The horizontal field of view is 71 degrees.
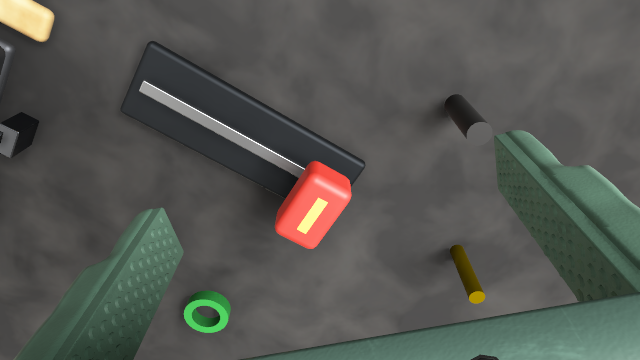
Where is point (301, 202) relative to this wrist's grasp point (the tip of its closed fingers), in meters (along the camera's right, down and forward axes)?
(-0.013, 0.006, 0.094)

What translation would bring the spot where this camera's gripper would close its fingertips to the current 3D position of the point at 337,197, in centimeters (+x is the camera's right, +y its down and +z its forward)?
(0.7, 0.4, 9.2)

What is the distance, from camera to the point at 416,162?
0.30m

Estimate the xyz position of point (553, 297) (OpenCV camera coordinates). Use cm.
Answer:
(17.9, 9.0, 34.5)

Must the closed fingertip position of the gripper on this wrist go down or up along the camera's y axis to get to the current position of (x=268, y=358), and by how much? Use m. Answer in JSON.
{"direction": "down", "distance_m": 0.020}

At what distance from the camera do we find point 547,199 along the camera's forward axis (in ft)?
0.35

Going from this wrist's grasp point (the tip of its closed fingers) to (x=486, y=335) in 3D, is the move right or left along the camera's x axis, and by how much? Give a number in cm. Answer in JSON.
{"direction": "right", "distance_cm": 1.9}

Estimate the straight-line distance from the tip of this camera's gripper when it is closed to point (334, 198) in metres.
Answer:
0.09

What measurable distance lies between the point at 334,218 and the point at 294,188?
29 millimetres

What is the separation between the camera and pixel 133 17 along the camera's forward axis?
25.7 cm

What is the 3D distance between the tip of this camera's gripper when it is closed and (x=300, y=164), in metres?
0.14

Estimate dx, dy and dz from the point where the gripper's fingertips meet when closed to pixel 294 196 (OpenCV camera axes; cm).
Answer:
(-1.7, 0.3, 9.6)

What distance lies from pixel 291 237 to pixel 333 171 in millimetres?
45

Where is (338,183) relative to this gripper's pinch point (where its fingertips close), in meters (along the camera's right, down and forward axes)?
(0.007, -0.004, 0.094)

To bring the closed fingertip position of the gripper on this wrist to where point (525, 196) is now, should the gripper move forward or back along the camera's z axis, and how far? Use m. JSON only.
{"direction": "back", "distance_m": 0.032}

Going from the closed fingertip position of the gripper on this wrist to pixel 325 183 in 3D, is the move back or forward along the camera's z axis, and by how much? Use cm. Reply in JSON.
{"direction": "forward", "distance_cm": 9.0}

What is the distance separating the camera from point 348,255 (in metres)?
0.33

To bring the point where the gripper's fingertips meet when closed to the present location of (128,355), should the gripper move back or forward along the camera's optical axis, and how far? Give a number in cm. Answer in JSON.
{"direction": "back", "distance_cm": 3.4}

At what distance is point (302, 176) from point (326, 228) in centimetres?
3.2

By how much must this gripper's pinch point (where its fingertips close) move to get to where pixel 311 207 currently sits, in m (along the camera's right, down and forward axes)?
(-0.007, 0.009, 0.095)
